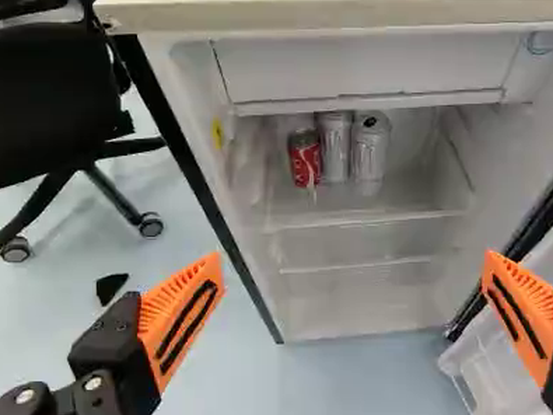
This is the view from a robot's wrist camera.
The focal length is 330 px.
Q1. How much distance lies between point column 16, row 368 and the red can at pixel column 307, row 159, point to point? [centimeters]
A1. 89.6 centimeters

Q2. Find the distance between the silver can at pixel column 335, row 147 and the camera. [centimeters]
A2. 56.2 centimeters

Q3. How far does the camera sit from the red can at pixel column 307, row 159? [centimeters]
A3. 57.8 centimeters

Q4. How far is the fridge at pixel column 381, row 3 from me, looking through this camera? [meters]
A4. 0.218 meters

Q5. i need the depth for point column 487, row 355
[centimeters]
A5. 50.9 centimeters

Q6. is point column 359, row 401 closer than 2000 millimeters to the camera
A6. yes

